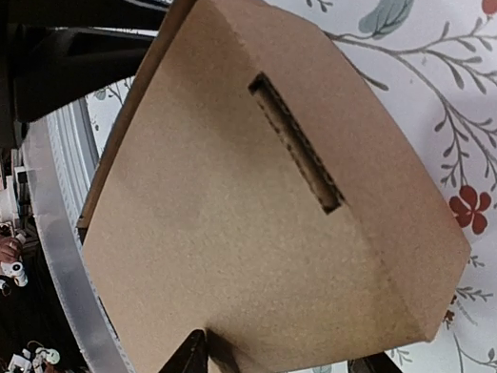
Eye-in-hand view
Question: What left-right shift would put the TCP in line with the box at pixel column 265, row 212? Use cm.
Answer: left by 0.3

Question: What left-right shift would put the TCP in line with the table cover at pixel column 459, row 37? Use cm.
Answer: right by 5.3

Question: In the end effector frame, what up/down move lines me up with the box? Use cm.
Answer: up by 5.1

Question: how far ahead along the gripper direction is the table cover
Use cm.
Answer: 2.6

